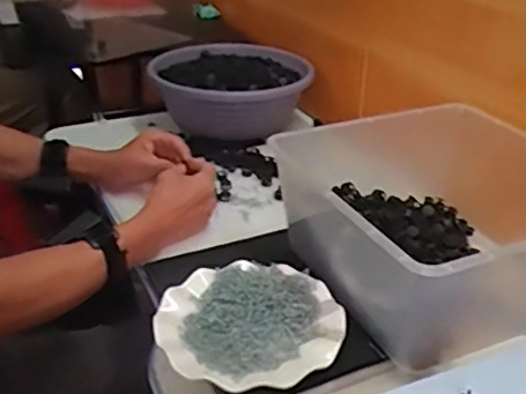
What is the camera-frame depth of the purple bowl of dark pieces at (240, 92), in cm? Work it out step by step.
Edge pixels: (147, 72), (314, 72)
Physical size across the view ~ 29.7 cm
Size in pixels = 314 - 147 = 167 px
Focal length ~ 650 px
Depth = focal length * physical size / size in pixels = 650 * 29.7 / 167 = 115.6 cm
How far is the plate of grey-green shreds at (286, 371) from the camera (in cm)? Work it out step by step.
Edge pixels: (153, 323), (344, 339)
Physical size across the view ~ 19.2 cm
Size in pixels = sqrt((344 - 153)**2 + (339 - 323)**2) = 192 px
Depth = focal length * physical size / size in pixels = 650 * 19.2 / 192 = 65.0 cm
